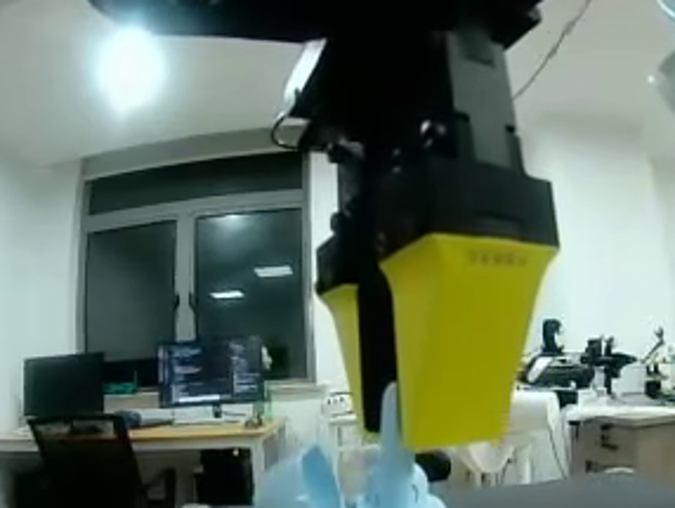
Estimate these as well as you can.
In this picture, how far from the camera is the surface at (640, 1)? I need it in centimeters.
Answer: Approximately 173.2 cm.
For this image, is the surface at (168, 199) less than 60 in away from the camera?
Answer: no
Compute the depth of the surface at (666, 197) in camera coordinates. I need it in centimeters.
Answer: That's 279.2 cm.
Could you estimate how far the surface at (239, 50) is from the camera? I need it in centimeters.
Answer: Estimated at 226.4 cm.
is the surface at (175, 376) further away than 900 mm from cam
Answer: yes
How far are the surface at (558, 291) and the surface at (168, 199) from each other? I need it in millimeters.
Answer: I'd say 2491 mm.
